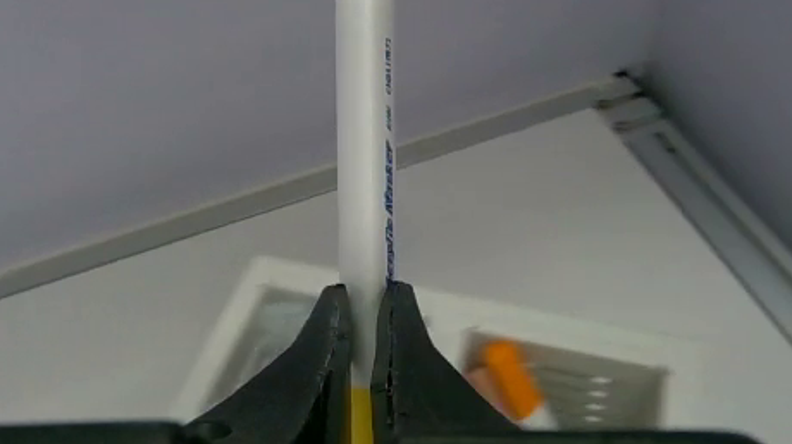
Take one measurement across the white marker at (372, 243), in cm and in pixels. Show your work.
Actual span ≈ 1.1 cm
Opposite edges: (340, 244), (393, 243)
Apparent span = √((393 - 340)² + (244 - 243)²) = 53 px
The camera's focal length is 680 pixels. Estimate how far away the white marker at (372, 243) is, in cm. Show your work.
Depth = focal length · actual span / apparent span = 680 · 1.1 / 53 = 14.1 cm
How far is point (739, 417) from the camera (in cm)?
35.6
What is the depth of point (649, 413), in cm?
24.2
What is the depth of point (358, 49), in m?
0.15
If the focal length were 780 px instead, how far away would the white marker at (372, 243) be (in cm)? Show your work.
Depth = focal length · actual span / apparent span = 780 · 1.1 / 53 = 16.2 cm
